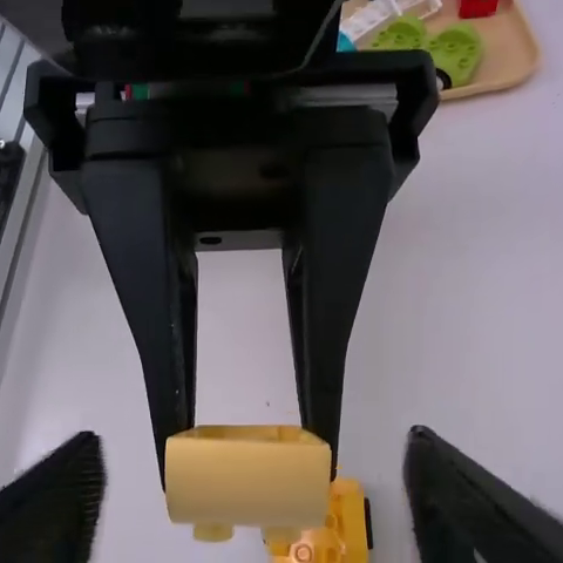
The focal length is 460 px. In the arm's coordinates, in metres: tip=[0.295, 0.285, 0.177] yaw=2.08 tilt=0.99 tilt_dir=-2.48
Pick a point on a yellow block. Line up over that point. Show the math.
Yellow block: pixel (249, 486)
Spot straight below the gripper: (253, 455)
Gap right in the image ≈ 0.000 m
Gap up in the image ≈ -0.007 m
Image right, in the arm's axes = (cos(yaw), sin(yaw)) = (cos(2.08), sin(2.08)) = (-0.487, 0.873)
Image up, in the arm's axes = (-sin(yaw), cos(yaw)) = (-0.873, -0.487)
Move = gap right × image right + gap up × image up = 0.000 × (-0.487, 0.873) + (-0.007) × (-0.873, -0.487) = (0.006, 0.003) m
Target = tip + move = (0.295, 0.285) + (0.006, 0.003) = (0.301, 0.288) m
Length of the move = √(0.006² + 0.003²) = 0.007 m
Lined up before moving (within 0.02 m)? 0.007 < 0.02, so yes
